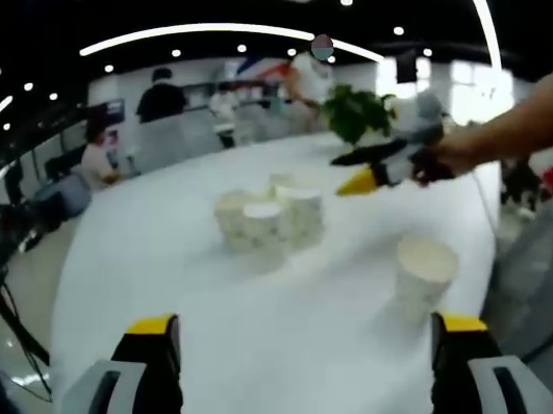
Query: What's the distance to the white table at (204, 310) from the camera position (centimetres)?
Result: 24.5
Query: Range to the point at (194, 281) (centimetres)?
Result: 29.4
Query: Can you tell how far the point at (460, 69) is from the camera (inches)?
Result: 112.9
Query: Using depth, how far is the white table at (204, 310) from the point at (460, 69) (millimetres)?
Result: 5821
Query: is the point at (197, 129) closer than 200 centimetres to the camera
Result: Yes.
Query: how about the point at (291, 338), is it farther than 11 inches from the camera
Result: No.
